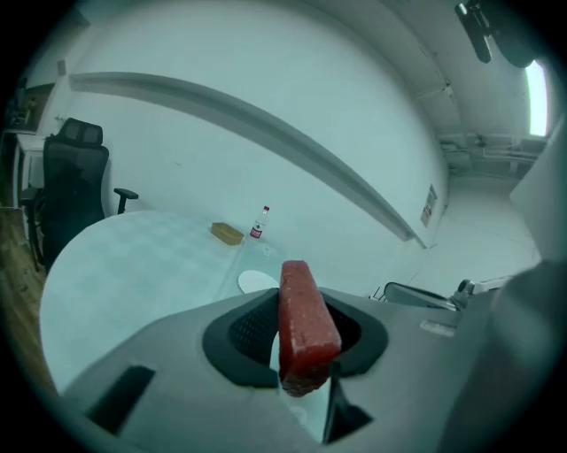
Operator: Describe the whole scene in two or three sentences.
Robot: A gripper holds a reddish block-like item in front of a pale table with a rounded edge. On the table are a clear bottle with a red label, a tan-yellow object and a white round item, with a black office chair to the left. Behind them is a plain white wall with a long ledge, and a bright light shines at the upper right.
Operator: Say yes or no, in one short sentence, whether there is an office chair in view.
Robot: Yes, there is a black office chair on the left.
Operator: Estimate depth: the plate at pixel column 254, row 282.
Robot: 439 mm
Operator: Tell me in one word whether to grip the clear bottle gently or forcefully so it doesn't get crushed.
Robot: Gently
